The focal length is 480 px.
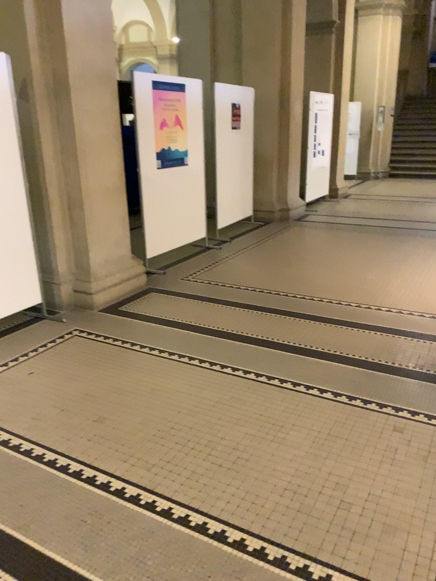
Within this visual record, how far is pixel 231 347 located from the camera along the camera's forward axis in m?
3.33

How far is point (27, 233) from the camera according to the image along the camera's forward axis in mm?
3633

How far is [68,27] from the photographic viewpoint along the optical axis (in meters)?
3.51

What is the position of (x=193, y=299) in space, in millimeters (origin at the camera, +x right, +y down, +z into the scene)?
(-213, 137, 4277)

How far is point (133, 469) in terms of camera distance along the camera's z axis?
2.14 meters

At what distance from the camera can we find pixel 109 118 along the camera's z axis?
4004mm

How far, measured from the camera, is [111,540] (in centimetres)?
177

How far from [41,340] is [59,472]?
1516mm

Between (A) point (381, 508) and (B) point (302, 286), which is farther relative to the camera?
(B) point (302, 286)

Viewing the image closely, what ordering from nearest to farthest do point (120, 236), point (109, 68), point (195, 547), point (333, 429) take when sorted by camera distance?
point (195, 547) → point (333, 429) → point (109, 68) → point (120, 236)

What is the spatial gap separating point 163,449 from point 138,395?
0.54 meters

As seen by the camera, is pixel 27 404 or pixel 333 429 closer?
pixel 333 429

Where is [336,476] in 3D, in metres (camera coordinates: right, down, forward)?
(0.51, 0.82, 2.06)

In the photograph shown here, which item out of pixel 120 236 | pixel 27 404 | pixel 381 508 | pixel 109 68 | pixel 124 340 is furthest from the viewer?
pixel 120 236

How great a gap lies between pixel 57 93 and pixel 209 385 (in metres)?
2.47

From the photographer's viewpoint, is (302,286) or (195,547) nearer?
(195,547)

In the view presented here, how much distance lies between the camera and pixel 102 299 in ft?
13.6

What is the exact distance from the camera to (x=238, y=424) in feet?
8.05

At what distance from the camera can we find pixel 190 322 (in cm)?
378

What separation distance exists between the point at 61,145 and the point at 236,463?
9.11 ft

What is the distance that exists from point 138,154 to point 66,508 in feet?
11.9

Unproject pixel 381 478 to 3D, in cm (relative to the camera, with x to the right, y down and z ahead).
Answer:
(69, 82, 204)

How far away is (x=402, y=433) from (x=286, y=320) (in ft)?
4.99
